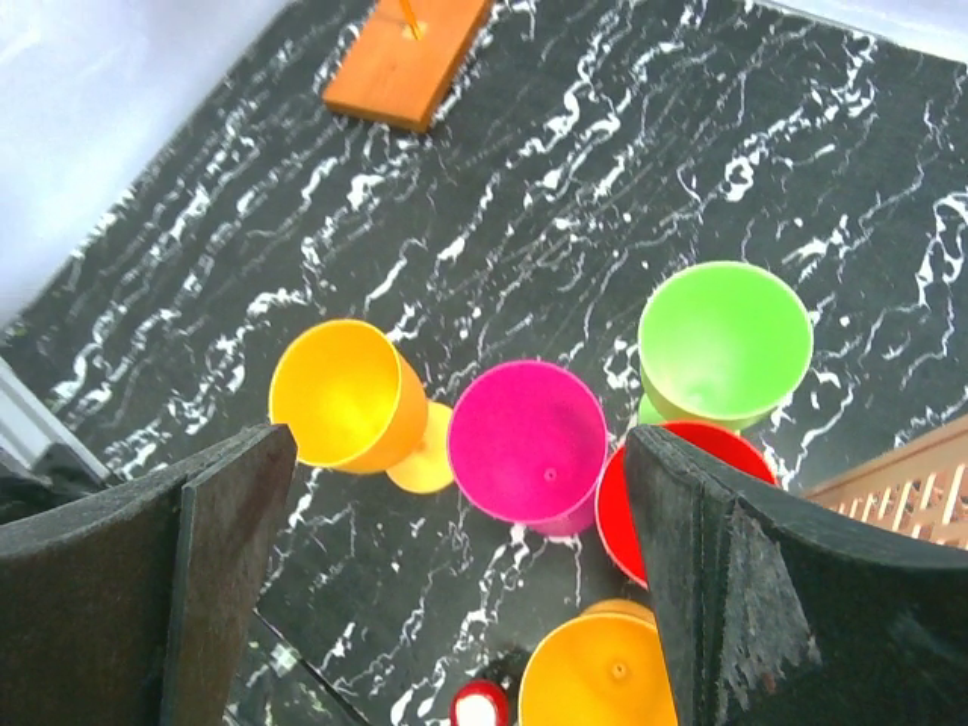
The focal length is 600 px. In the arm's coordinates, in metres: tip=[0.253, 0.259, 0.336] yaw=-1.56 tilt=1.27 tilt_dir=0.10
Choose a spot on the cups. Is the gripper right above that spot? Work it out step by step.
Cups: pixel (527, 440)
Where the gripper would land: (577, 545)
Error right in the image ≈ -0.019 m
Error up in the image ≈ 0.057 m
Image right, in the arm's axes = (cos(yaw), sin(yaw)) = (cos(-1.56), sin(-1.56)) = (0.011, -1.000)
Image up, in the arm's axes = (-sin(yaw), cos(yaw)) = (1.000, 0.011)
Move = error right × image right + error up × image up = -0.019 × (0.011, -1.000) + 0.057 × (1.000, 0.011) = (0.057, 0.020) m
New position = tip + move = (0.253, 0.259) + (0.057, 0.020) = (0.310, 0.279) m
Distance to move = √(0.057² + 0.020²) = 0.060 m
Lined up (within 0.02 m)? 0.060 ≥ 0.02, so no
